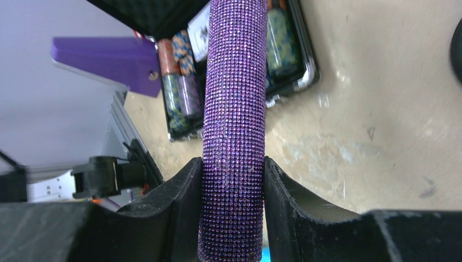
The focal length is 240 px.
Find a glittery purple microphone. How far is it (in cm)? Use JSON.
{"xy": [234, 125], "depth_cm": 13.1}
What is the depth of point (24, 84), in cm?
57.0
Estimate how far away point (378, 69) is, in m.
0.239
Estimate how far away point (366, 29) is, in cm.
24.6
